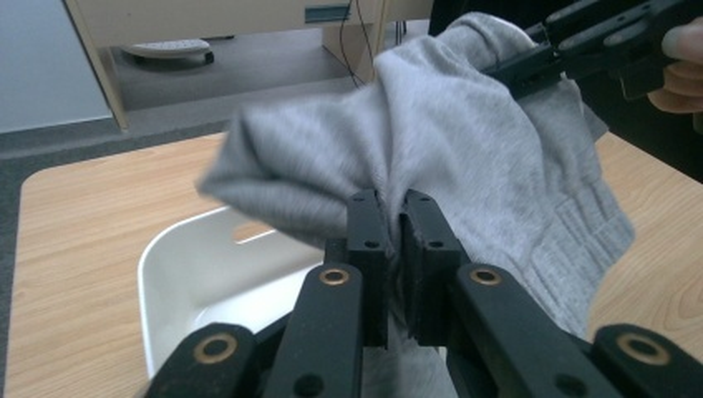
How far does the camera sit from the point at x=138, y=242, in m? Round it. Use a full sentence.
The z-distance from the camera to the point at x=138, y=242 is 0.35 m.
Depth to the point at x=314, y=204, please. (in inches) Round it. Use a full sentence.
The estimated depth of the point at x=314, y=204 from the camera is 5 in.
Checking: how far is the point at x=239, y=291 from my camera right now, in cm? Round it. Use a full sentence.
The range from the camera to the point at x=239, y=291 is 32 cm.
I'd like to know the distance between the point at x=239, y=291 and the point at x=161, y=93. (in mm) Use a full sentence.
The actual distance between the point at x=239, y=291 and the point at x=161, y=93 is close to 1614 mm.
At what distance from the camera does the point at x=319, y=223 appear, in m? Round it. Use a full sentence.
Along the camera's viewing axis, the point at x=319, y=223 is 0.13 m out.
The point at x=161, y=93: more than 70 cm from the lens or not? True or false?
true
